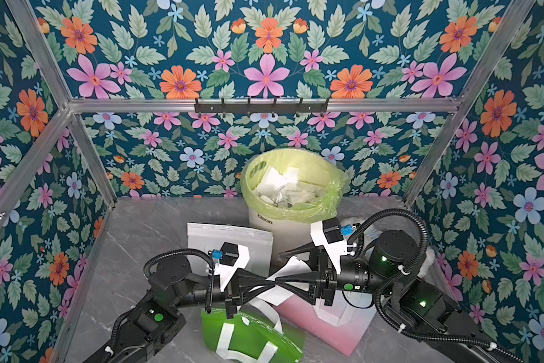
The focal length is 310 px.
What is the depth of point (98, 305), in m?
0.956
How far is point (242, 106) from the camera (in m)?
0.934
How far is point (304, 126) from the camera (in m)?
1.030
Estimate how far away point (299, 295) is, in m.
0.543
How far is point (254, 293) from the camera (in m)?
0.613
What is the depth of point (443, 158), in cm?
107.2
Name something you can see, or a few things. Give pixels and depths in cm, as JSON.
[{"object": "shredded paper scraps in bin", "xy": [286, 188], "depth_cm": 101.8}]
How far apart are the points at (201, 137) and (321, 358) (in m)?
0.781
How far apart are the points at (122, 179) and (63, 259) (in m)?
0.374
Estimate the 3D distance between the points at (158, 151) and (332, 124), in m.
0.602
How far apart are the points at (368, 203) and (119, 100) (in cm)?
95.4
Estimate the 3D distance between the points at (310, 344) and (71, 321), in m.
0.732
